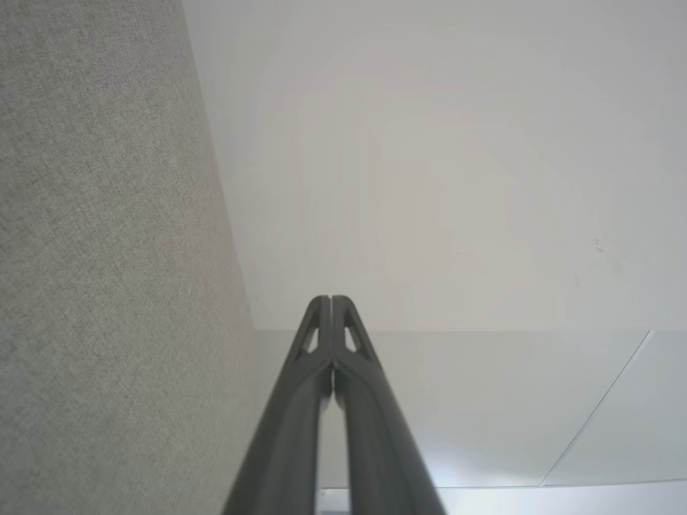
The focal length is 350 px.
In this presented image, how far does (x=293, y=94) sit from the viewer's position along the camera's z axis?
514 millimetres

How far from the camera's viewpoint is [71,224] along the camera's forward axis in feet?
0.526

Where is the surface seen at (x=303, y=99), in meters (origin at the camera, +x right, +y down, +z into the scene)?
(-0.061, -0.241, 0.519)

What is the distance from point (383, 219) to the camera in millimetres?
626

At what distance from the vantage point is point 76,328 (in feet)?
0.541

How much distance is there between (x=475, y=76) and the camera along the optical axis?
47.0 cm

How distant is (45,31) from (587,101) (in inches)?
22.78

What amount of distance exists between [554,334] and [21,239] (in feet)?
2.906

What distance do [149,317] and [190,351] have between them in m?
0.073

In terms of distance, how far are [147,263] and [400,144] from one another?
0.431 meters

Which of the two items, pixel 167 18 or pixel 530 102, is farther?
pixel 530 102

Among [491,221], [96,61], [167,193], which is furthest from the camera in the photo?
[491,221]

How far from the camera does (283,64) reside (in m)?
0.492

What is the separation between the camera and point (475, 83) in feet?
1.562

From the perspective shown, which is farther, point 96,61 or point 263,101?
point 263,101

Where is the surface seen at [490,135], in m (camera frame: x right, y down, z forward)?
(0.220, -0.183, 0.518)

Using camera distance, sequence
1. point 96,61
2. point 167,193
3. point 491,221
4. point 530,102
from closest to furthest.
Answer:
point 96,61 → point 167,193 → point 530,102 → point 491,221

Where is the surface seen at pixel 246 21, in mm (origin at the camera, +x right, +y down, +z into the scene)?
(-133, -326, 462)

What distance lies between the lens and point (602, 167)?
20.76 inches

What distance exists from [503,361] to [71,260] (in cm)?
86.4

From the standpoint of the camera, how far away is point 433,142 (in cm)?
54.0

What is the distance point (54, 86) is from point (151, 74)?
0.095 metres
